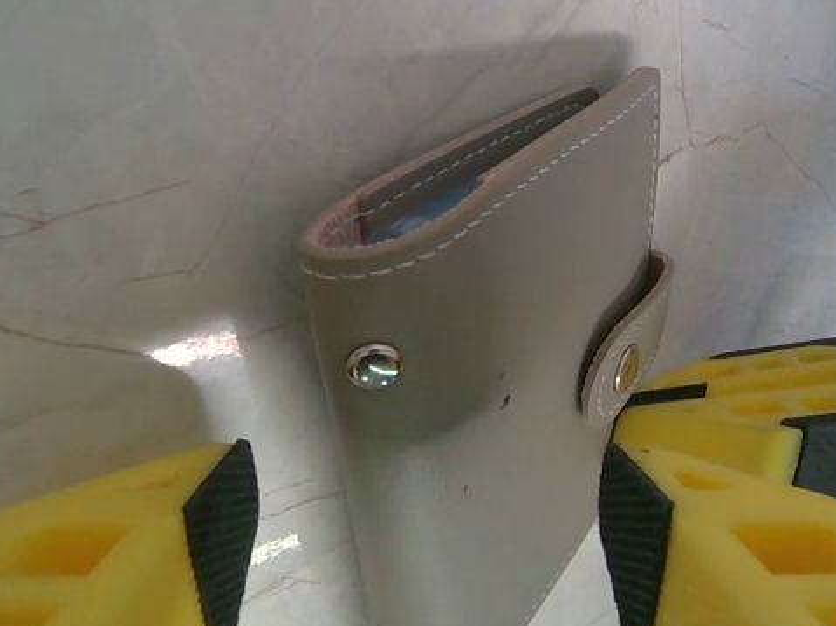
For alignment with the card holder at (486, 379), what lateral step should the arm take? right by 0.8 cm
Moving forward 3 cm along where it's aimed, does the hand stay short of the card holder at (486, 379)? Answer yes or no. no
